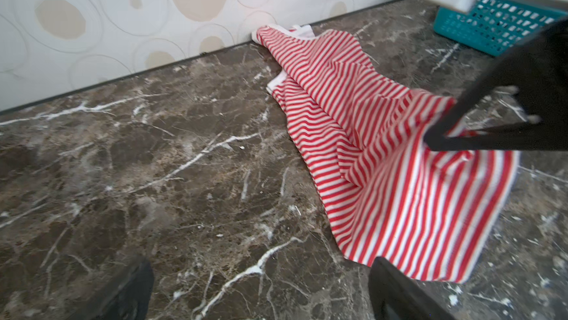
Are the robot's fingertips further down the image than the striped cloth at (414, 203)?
yes
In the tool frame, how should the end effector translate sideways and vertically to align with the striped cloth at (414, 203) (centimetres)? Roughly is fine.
right: 15 centimeters, down: 5 centimeters
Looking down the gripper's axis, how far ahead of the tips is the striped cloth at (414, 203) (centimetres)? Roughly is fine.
roughly 10 centimeters
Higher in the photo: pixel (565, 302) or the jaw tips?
the jaw tips
